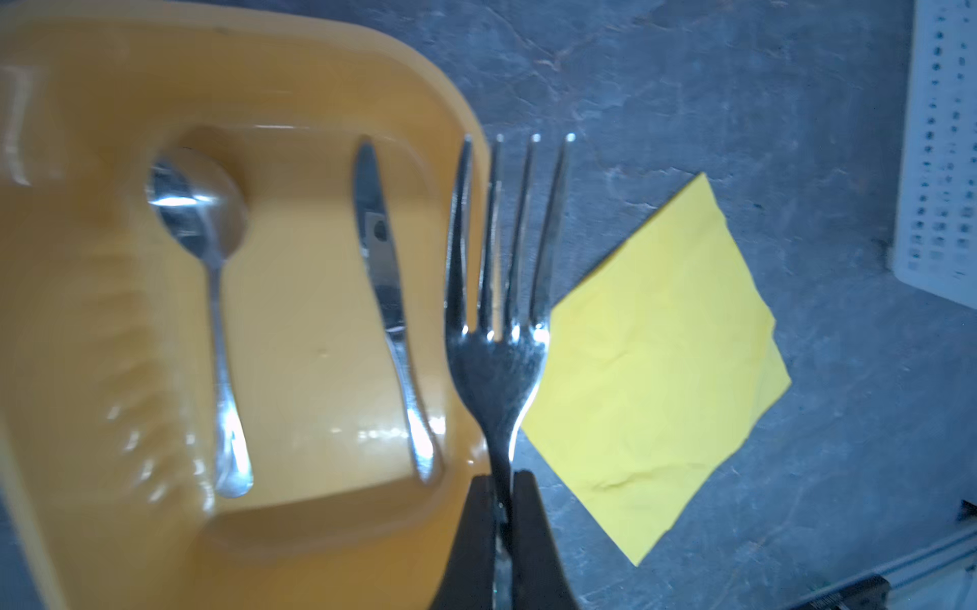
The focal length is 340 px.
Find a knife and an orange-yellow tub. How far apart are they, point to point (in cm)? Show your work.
Knife: at (389, 296), depth: about 19.2 cm
Orange-yellow tub: at (327, 549), depth: about 20.0 cm
Gap across the image: about 14.3 cm
Depth gap = 20.0 - 19.2 = 0.8 cm
Distance = sqrt(gap across the image^2 + depth gap^2) = sqrt(14.3^2 + 0.8^2) = 14.3 cm
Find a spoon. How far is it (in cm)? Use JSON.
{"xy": [211, 296], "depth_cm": 16.9}
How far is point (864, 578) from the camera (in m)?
0.40
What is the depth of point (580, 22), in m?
0.20
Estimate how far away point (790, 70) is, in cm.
23.9
